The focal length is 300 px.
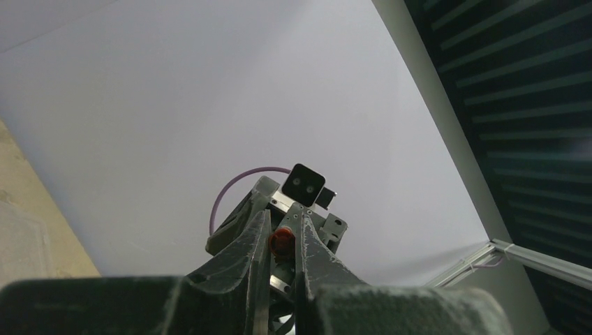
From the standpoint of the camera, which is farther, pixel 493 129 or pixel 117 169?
pixel 493 129

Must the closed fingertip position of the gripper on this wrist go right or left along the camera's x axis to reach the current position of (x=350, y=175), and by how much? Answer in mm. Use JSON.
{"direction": "right", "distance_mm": 137}

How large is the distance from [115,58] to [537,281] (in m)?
2.95

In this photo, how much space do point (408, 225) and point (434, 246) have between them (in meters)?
0.10

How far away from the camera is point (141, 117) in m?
0.73

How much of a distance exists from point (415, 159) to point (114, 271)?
32.21 inches

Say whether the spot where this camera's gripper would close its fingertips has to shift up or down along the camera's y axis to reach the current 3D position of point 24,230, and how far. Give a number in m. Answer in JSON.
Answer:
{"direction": "down", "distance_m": 0.090}

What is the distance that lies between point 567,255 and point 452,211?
1855 millimetres

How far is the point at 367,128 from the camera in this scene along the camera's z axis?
789mm

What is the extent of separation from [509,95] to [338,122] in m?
1.62

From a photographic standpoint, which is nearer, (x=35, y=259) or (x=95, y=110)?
(x=35, y=259)

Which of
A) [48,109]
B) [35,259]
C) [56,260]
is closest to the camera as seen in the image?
[35,259]

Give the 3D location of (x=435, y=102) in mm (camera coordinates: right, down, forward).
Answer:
(983, -494, 2171)

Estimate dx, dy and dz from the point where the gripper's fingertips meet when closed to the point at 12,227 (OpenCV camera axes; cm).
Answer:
(-51.1, 8.0, 38.7)

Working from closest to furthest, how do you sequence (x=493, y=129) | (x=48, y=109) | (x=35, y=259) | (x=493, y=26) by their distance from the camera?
(x=35, y=259) → (x=48, y=109) → (x=493, y=26) → (x=493, y=129)

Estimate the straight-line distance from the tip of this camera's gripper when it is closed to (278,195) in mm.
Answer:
160

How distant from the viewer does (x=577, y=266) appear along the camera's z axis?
65.1cm

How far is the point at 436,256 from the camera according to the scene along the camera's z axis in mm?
821

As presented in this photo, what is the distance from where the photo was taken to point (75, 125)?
70.8cm

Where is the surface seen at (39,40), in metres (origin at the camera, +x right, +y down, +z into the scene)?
(-0.612, -0.304, 0.695)

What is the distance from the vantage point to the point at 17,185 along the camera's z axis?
60.6cm

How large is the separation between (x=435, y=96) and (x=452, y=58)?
0.895 ft

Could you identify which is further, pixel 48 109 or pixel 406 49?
pixel 406 49

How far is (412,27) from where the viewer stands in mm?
2142

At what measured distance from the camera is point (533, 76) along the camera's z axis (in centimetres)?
166.2

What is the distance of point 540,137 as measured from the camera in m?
1.79

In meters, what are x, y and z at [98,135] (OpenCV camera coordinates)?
(-0.487, -0.083, 0.716)
